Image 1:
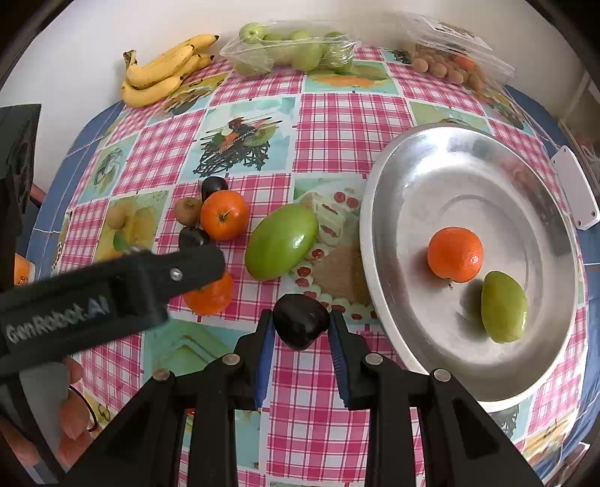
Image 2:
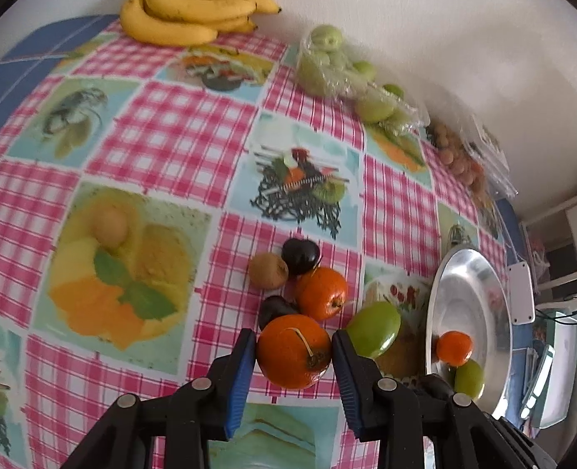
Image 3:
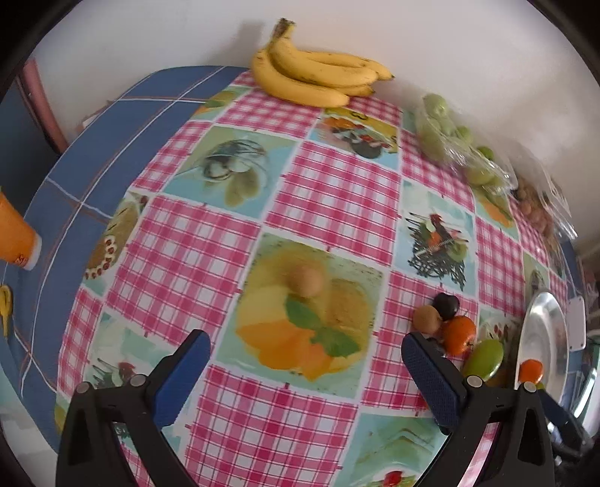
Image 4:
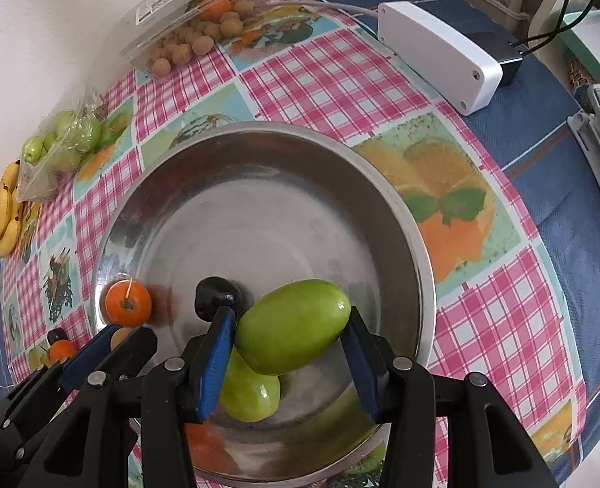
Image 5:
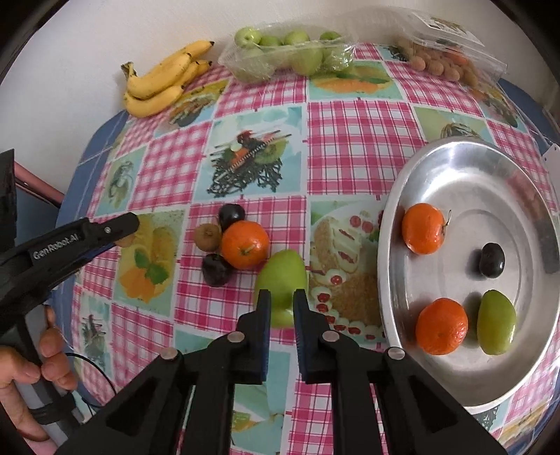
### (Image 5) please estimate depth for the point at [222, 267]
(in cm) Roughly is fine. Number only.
17

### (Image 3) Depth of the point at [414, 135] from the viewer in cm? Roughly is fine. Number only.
30

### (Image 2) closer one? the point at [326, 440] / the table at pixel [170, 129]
point at [326, 440]

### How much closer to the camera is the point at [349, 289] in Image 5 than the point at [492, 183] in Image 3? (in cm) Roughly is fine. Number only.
9

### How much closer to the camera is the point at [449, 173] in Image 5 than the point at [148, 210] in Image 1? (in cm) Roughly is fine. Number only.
6

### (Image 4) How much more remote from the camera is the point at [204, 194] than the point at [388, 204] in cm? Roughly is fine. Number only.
6

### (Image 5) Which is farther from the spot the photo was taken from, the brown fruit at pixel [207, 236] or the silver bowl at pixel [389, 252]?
brown fruit

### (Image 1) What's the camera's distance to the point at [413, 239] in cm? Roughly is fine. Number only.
16

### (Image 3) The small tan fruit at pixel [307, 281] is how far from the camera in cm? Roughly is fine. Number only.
17

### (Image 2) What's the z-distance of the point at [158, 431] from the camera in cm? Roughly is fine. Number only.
5

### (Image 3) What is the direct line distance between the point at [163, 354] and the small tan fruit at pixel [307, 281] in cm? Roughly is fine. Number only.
13

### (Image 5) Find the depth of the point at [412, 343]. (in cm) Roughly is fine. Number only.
12

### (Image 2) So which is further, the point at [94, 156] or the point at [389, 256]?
point at [389, 256]

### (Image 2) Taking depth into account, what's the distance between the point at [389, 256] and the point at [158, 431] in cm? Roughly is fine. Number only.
23

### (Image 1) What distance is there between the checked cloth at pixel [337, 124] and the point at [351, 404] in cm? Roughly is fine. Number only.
23

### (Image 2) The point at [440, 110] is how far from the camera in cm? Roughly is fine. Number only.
38

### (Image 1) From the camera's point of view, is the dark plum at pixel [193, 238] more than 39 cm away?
No

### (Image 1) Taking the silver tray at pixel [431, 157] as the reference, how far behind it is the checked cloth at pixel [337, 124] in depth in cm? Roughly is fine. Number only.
4

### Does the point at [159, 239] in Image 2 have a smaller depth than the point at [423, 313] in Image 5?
No

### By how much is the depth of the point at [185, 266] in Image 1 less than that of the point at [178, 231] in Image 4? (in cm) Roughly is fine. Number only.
10

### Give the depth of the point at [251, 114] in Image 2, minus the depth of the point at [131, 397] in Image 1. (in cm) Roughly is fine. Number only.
9

